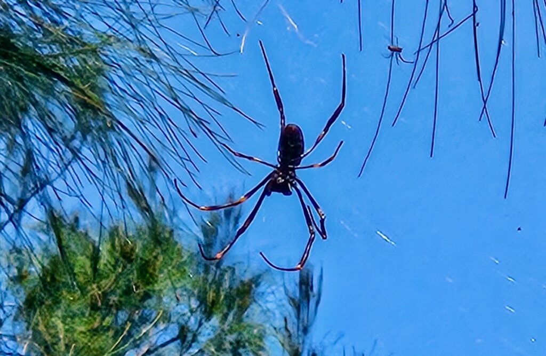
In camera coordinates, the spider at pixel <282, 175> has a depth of 660 millimetres.
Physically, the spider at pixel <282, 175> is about 120 millimetres in length.
